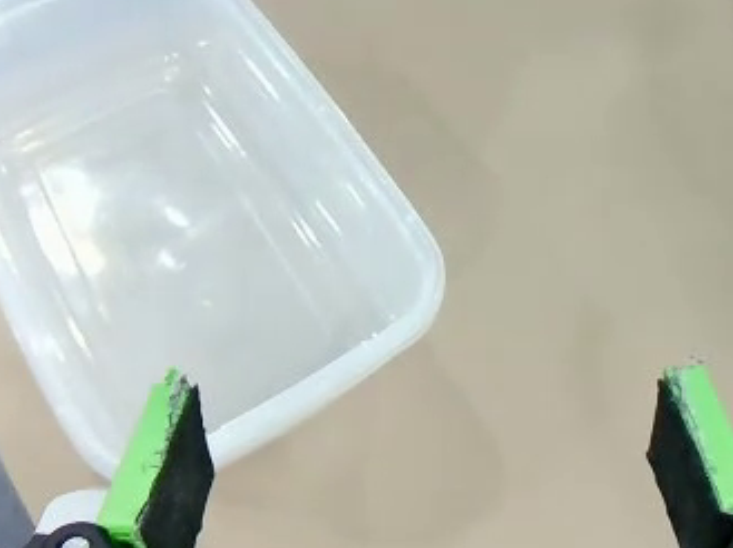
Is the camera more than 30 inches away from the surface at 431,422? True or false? false
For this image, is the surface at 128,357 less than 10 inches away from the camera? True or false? false
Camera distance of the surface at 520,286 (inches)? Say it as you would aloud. twenty-one inches
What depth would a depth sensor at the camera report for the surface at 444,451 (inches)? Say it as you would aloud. nineteen inches
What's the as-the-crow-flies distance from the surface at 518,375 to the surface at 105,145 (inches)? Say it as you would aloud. thirteen inches
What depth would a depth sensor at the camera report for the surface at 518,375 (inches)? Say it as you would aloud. twenty inches
